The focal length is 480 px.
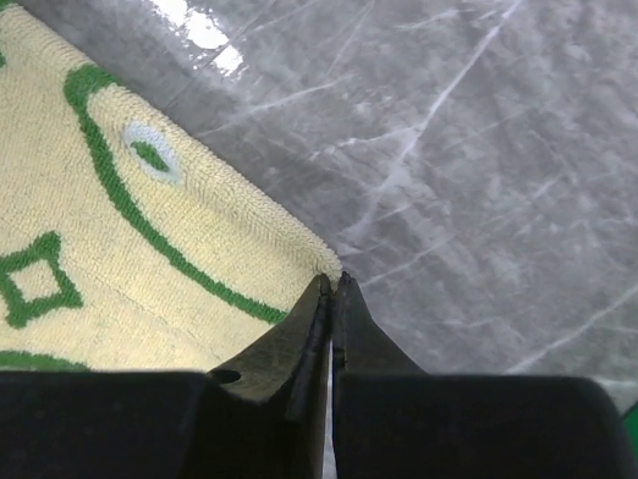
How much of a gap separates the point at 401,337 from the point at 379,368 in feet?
0.482

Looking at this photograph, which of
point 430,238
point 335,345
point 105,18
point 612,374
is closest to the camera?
point 335,345

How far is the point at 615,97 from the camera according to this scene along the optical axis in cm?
20.5

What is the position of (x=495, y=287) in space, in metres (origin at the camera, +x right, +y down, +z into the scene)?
(0.083, 0.023, 0.220)

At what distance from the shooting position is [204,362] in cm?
21.2

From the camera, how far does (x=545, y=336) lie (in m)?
0.230

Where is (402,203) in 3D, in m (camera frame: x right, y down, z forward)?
(0.036, -0.016, 0.206)

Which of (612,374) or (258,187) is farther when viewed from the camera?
(612,374)

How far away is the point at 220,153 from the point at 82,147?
0.049m

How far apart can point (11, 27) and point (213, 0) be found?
0.226ft

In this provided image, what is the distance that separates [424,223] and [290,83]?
82 mm

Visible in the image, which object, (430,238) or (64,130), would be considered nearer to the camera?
(64,130)

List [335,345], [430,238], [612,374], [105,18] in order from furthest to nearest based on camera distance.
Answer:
[612,374], [430,238], [105,18], [335,345]

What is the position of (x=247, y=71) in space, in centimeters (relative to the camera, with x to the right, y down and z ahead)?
(-2.8, -6.5, 18.7)

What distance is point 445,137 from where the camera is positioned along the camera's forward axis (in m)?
0.201

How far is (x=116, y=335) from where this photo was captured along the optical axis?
0.685 feet

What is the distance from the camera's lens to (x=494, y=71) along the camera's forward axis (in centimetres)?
19.7

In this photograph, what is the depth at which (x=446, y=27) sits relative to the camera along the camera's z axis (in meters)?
0.191

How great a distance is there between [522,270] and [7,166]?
21.7 centimetres

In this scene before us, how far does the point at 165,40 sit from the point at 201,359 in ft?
0.427

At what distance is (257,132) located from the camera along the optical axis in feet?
0.631

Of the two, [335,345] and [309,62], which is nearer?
[335,345]

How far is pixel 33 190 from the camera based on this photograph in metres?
0.185
